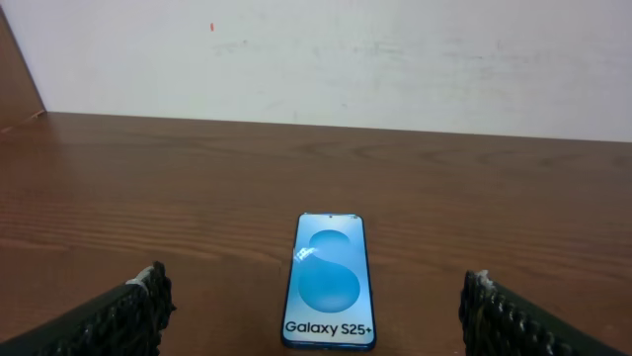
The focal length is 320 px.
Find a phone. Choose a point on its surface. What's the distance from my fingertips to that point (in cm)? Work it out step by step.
Where the fingertips would meet: at (315, 292), depth: about 9.5 cm
Phone: at (328, 311), depth: about 26.5 cm
Ahead = object depth - fingertip depth = 26.5 - 9.5 = 17.0 cm
Right of the fingertips: about 0.9 cm
Down from the fingertips: about 7.7 cm
Straight-line distance = sqrt(ahead^2 + right^2 + down^2) = sqrt(17.0^2 + 0.9^2 + 7.7^2) = 18.7 cm
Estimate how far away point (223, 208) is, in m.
0.390
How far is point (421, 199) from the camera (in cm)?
42.1
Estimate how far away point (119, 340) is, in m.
0.079
